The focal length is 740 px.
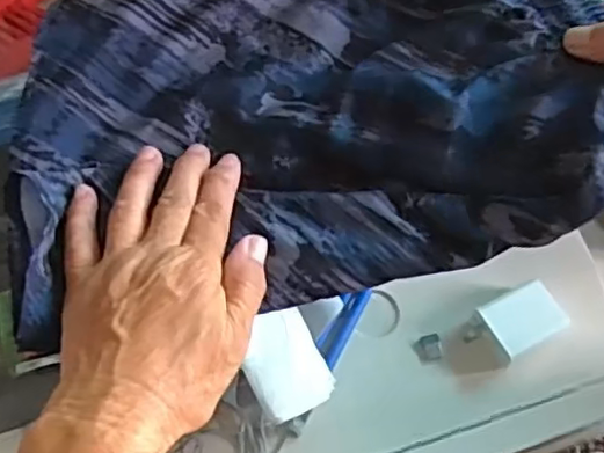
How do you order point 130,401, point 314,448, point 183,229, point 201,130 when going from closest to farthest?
point 130,401, point 183,229, point 201,130, point 314,448

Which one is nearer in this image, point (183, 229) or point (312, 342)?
point (183, 229)

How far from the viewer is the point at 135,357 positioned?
1.110ft

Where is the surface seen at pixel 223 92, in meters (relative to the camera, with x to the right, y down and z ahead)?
(-0.047, -0.080, 0.437)

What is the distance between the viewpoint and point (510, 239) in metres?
0.370

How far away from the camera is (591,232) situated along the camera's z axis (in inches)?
27.18

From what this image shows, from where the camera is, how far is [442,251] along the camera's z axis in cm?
38.5

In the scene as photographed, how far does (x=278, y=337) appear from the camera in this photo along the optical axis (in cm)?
53.0

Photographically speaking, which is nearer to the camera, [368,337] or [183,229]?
[183,229]

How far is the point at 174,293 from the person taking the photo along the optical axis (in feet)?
1.172

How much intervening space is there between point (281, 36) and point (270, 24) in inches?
0.44

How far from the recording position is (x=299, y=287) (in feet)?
1.276

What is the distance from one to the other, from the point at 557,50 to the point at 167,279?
241mm

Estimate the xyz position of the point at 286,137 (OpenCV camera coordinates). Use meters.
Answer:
(-0.009, -0.051, 0.416)

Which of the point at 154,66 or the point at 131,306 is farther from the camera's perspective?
the point at 154,66

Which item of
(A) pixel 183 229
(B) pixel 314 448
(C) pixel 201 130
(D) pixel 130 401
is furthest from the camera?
(B) pixel 314 448

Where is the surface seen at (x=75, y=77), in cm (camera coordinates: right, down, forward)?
(-13.8, -9.1, 44.7)

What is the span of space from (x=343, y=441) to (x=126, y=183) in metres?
0.256

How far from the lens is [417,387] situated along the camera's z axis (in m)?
0.560

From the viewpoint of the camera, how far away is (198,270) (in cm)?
36.5

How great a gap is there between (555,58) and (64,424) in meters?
0.303

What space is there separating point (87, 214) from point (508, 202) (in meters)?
0.221

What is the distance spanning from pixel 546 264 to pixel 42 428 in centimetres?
40.8
